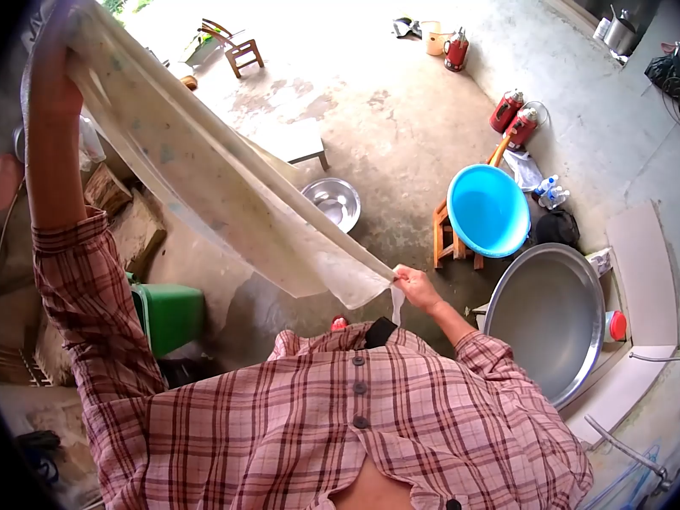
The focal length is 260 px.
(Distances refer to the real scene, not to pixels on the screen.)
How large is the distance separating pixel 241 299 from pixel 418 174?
126.6 centimetres

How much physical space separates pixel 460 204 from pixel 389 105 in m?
1.192

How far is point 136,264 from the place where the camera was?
145.7cm

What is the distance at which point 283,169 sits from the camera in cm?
45.7

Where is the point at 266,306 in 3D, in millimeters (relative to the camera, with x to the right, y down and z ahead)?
(-410, 285, 1396)

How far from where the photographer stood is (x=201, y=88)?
2.060 metres

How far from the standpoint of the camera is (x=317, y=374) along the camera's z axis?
0.225 meters

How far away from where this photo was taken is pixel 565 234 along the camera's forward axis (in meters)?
1.073

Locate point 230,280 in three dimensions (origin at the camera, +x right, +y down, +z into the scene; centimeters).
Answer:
(-64.1, 15.3, 143.3)

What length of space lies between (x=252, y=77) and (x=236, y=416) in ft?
8.483

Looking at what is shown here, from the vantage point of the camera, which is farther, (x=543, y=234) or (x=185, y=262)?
(x=185, y=262)

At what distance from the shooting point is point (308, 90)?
5.677 feet

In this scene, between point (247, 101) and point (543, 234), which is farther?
point (247, 101)

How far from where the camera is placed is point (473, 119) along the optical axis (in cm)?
155.9

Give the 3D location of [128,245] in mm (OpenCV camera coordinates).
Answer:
(-1610, -41, 1498)

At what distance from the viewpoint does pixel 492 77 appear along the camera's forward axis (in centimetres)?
141.3

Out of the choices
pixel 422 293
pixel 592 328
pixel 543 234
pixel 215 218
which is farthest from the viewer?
pixel 543 234

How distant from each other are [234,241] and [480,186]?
929 mm

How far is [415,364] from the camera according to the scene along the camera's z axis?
0.785 ft

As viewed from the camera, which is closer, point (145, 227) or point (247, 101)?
point (145, 227)

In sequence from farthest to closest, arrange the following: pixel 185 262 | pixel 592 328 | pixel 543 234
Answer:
pixel 185 262, pixel 543 234, pixel 592 328

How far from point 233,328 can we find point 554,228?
196.3cm

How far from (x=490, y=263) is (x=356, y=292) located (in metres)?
0.893
